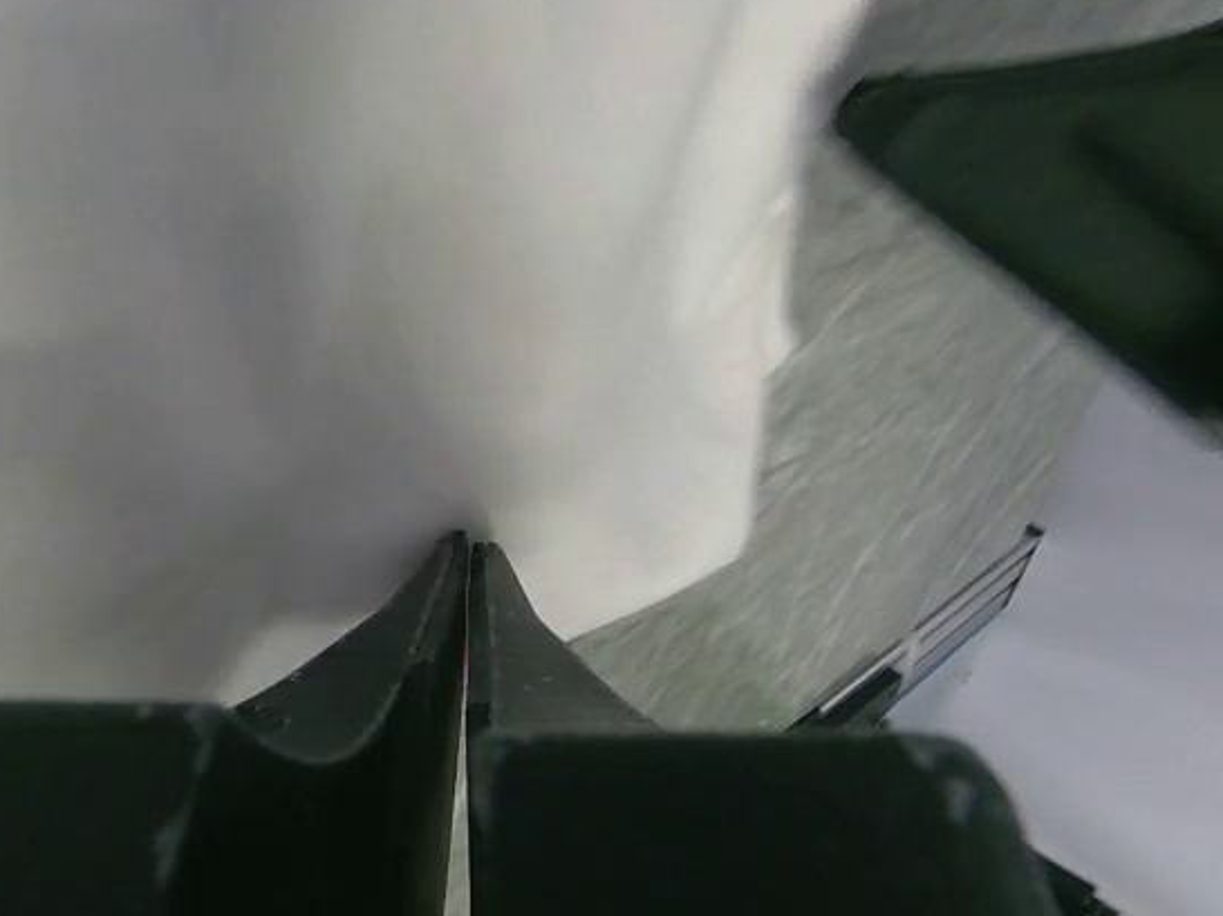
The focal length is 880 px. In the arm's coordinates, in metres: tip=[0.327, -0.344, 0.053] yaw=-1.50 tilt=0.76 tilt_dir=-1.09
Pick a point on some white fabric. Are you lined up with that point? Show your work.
White fabric: pixel (245, 254)
Spot straight below the gripper: (394, 499)
Gap right in the picture ≈ -0.018 m
Gap up in the picture ≈ 0.051 m
Picture right, in the arm's axes = (cos(yaw), sin(yaw)) = (cos(-1.50), sin(-1.50)) = (0.071, -0.997)
Picture up, in the arm's axes = (-sin(yaw), cos(yaw)) = (0.997, 0.071)
Move = gap right × picture right + gap up × picture up = -0.018 × (0.071, -0.997) + 0.051 × (0.997, 0.071) = (0.050, 0.022) m
Target = tip + move = (0.327, -0.344) + (0.050, 0.022) = (0.377, -0.322) m
Distance to move = √(0.050² + 0.022²) = 0.055 m
Lined up (within 0.02 m)? 0.055 ≥ 0.02, so no
